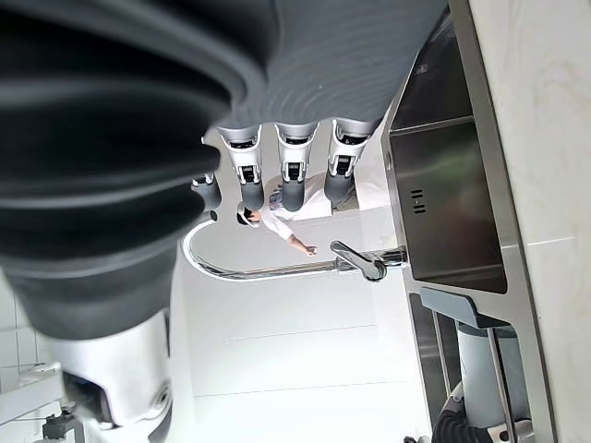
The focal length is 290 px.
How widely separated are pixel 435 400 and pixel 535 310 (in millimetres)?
443

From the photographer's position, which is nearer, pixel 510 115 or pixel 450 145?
pixel 510 115

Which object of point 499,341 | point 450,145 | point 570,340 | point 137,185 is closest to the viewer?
point 137,185

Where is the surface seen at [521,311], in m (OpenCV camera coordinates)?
(0.191, 0.060, 0.232)

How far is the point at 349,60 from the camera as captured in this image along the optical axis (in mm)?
71

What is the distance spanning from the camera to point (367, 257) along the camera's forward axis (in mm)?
489

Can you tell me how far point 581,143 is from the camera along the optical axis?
0.540ft

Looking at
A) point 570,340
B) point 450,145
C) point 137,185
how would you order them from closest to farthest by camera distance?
point 137,185, point 570,340, point 450,145

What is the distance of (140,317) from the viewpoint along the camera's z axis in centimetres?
6.4

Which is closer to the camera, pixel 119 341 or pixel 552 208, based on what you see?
pixel 119 341

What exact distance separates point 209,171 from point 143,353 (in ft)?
0.152

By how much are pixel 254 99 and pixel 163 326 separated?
0.063 m

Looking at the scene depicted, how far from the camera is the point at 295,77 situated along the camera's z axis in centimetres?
7.3

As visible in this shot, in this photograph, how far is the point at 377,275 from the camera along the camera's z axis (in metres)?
0.481

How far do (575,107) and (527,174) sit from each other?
5.7 centimetres

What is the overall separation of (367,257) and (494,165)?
27.4cm

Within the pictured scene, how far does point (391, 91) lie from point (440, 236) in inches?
19.35

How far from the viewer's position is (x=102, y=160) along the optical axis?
0.158ft

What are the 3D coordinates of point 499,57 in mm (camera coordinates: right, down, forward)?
(171, -140, 227)

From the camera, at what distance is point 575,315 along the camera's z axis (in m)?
0.181

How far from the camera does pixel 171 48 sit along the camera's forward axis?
51 millimetres

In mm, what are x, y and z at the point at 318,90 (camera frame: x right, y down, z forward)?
(10, -39, 79)

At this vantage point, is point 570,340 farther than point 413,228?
No
